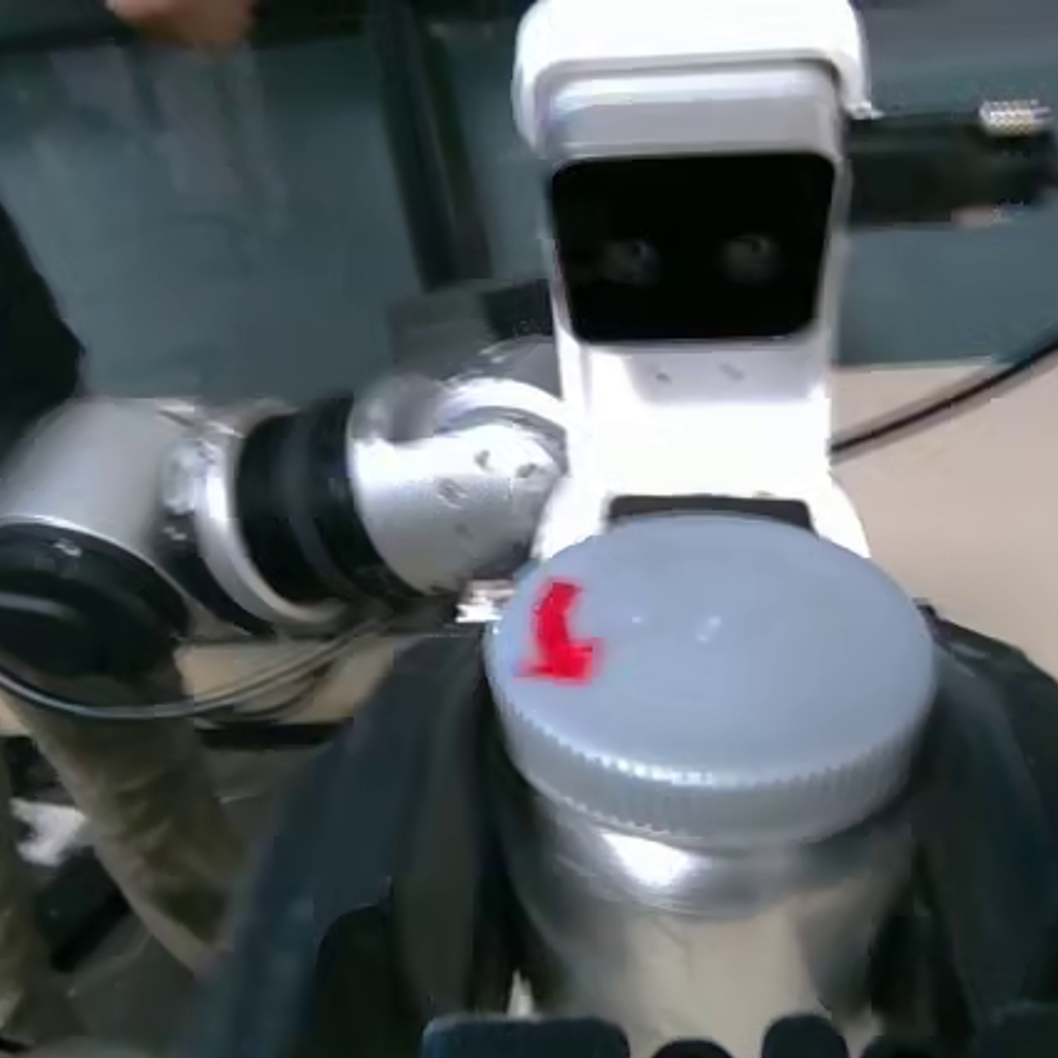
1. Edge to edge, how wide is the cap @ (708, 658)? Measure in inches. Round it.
about 2 inches
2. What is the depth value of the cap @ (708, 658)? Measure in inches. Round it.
about 4 inches
